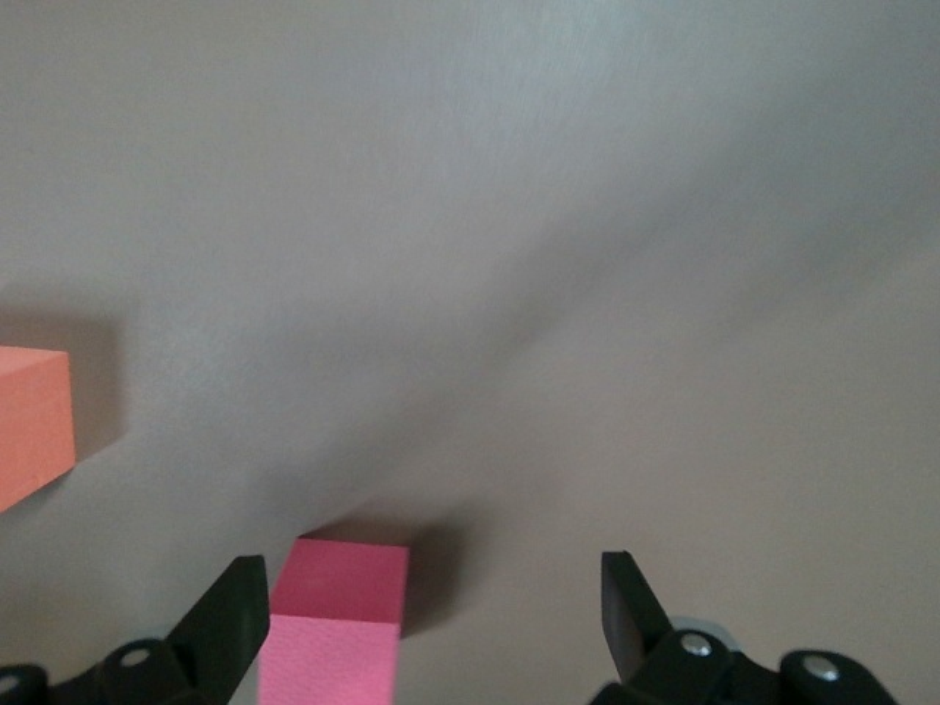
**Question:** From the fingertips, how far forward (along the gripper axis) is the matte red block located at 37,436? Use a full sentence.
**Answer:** The gripper's remaining advance to be level with the matte red block located at 37,436 is 0.099m.

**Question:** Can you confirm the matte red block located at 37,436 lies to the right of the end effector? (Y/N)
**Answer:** N

